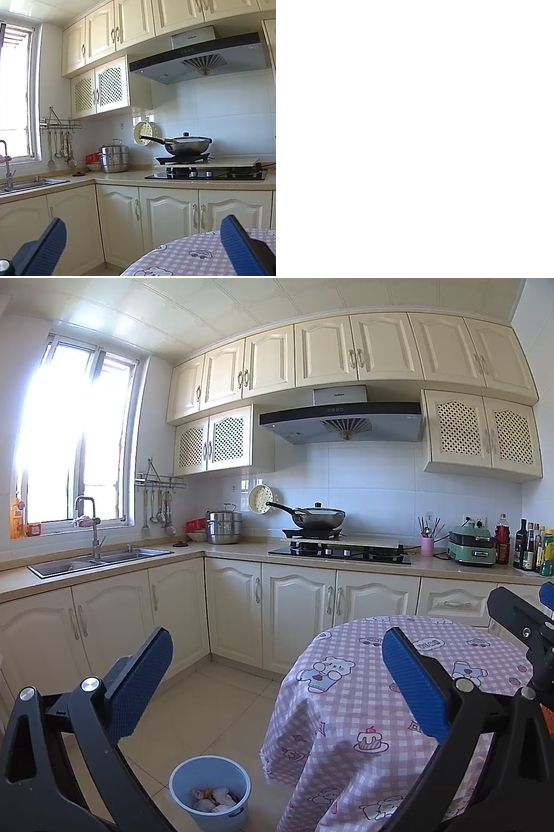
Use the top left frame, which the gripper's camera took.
measured distance the surface at (87, 177) to the surface at (38, 199):
1.8 feet
closer to camera (the surface at (51, 108) vs the surface at (62, 260)):
The surface at (62, 260)
the surface at (194, 92) z distance from camera:
5.9 feet
depth of the surface at (38, 199):
4.1 feet
